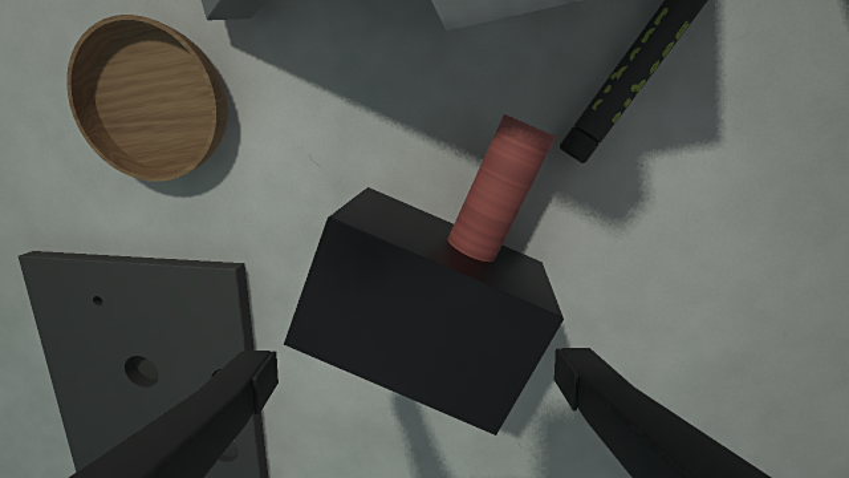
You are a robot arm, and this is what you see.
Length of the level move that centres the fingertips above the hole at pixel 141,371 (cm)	18.0 centimeters
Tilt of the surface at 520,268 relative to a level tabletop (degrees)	90 deg
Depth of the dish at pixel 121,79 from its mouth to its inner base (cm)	1.0 centimeters
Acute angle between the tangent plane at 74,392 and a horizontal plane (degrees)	0 deg
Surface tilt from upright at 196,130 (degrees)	90 deg
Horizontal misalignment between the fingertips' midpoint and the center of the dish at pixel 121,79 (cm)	15.1 centimeters
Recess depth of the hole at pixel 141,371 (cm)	0.8 centimeters
